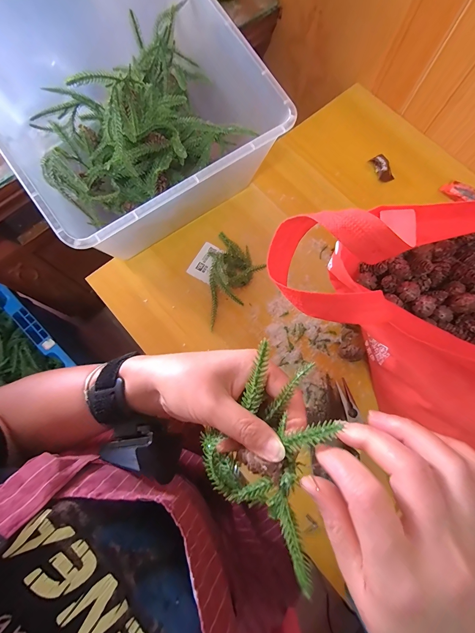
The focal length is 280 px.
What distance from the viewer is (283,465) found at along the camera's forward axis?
0.173 meters

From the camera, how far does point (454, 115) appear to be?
17.65 inches

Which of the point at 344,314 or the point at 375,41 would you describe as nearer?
the point at 344,314

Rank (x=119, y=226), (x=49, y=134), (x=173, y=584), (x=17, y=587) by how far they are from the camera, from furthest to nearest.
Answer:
1. (x=49, y=134)
2. (x=119, y=226)
3. (x=173, y=584)
4. (x=17, y=587)

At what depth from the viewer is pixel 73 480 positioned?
8.04 inches

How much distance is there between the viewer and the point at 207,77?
422 millimetres

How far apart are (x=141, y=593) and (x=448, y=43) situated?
706 mm

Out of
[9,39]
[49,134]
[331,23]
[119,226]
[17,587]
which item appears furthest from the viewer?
[331,23]

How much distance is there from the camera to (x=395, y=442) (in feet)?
0.484

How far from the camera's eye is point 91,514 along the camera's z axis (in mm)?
190

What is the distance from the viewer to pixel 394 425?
160mm

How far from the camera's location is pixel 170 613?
18.1 centimetres

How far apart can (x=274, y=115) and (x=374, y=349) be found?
0.306m

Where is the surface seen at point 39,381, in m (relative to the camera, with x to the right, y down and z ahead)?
(-0.187, 0.061, 0.267)

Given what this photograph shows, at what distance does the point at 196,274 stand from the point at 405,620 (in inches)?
15.02

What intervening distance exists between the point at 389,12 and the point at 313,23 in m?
0.150

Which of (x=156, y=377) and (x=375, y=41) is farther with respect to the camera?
(x=375, y=41)

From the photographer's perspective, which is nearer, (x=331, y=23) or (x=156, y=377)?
(x=156, y=377)

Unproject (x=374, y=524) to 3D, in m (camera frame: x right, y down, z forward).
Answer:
(0.061, 0.092, 0.125)

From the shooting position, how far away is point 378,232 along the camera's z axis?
0.525 feet

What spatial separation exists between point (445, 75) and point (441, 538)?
1.947 feet

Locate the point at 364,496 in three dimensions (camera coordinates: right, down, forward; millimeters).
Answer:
(58, 82, 128)

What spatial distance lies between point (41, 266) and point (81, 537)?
600 mm
